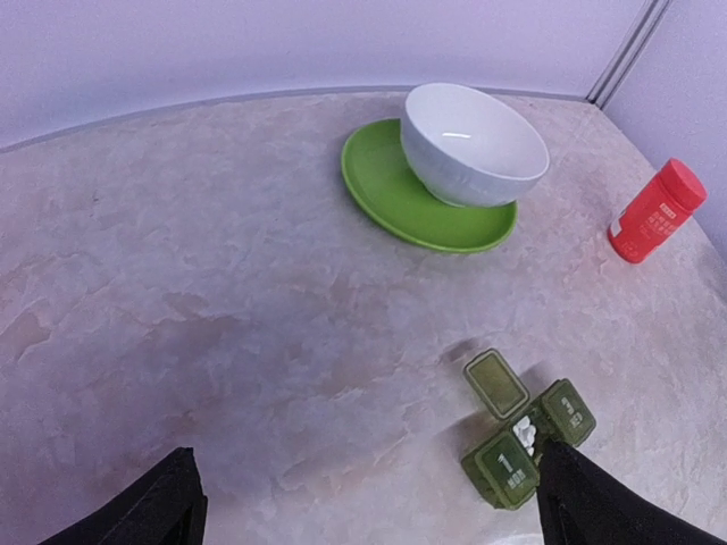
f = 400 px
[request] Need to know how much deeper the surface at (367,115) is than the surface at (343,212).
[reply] Roughly 79mm farther from the camera.
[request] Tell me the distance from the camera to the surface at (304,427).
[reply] I'd estimate 202mm.
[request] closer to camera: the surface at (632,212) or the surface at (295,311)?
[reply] the surface at (295,311)
